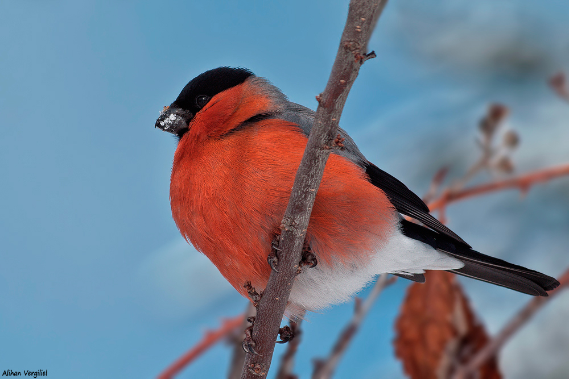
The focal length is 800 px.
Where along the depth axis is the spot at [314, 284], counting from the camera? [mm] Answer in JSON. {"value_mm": 276}
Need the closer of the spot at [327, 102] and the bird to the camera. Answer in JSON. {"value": "spot at [327, 102]"}
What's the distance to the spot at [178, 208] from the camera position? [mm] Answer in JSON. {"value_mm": 274}
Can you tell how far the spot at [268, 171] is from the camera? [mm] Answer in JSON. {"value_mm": 256}
